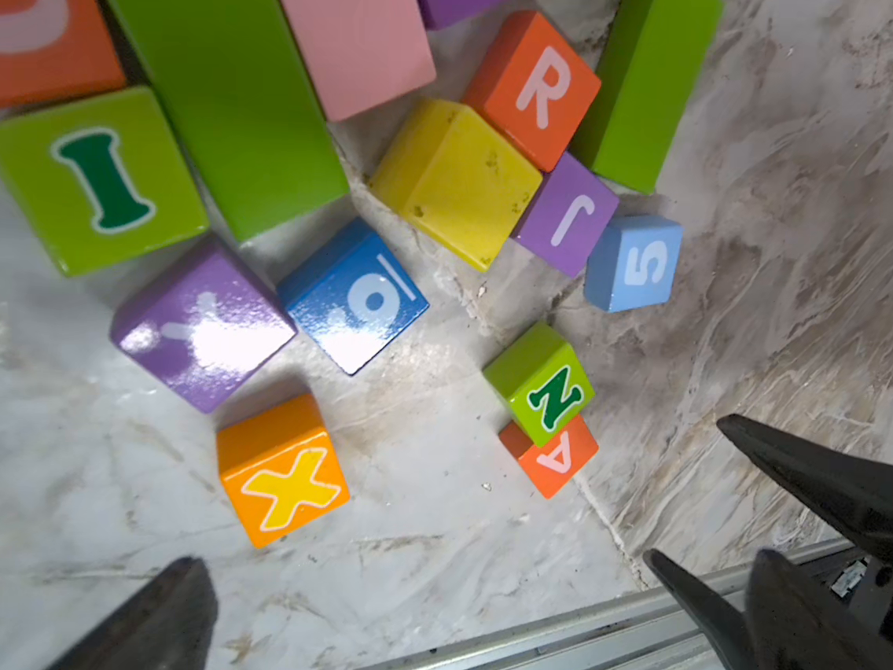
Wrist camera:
vertical aim offset for the cube located at <89, 162>, gripper frame: 2.4 inches up
Cam-frame gripper up/down to face the long green block located at <665, 24>: up
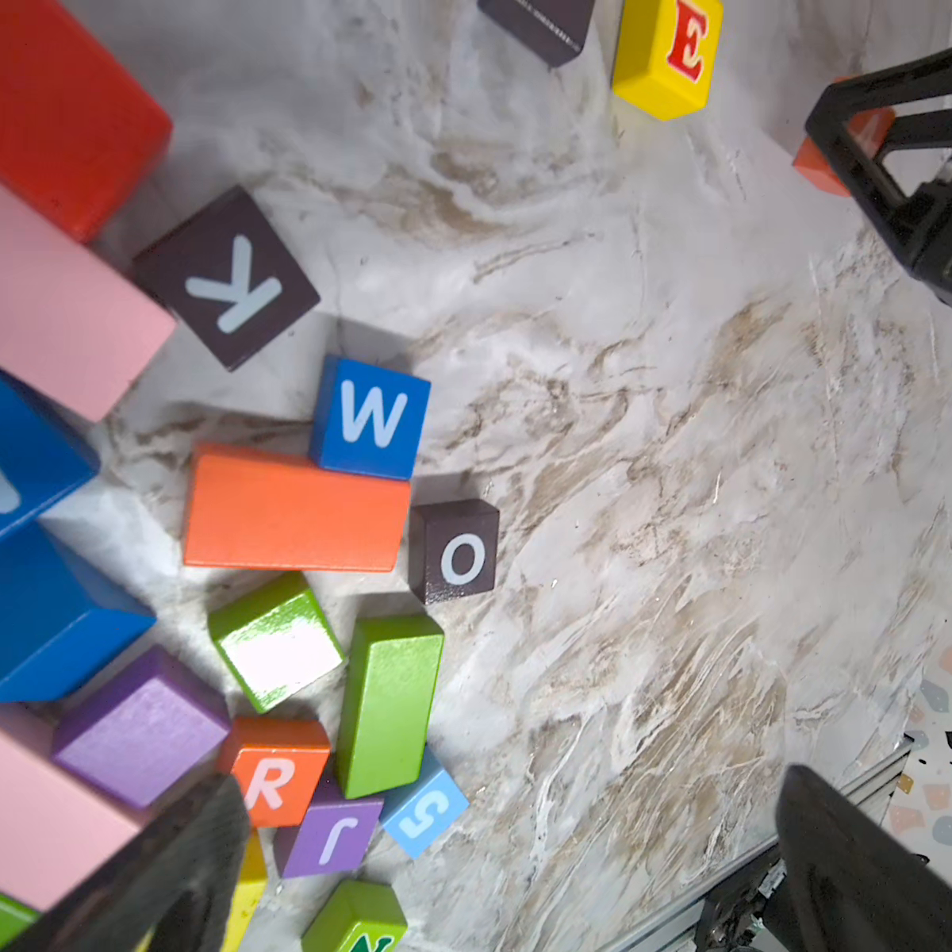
vertical aim offset for the yellow cube located at <671, 31>, gripper frame: 5.3 inches up
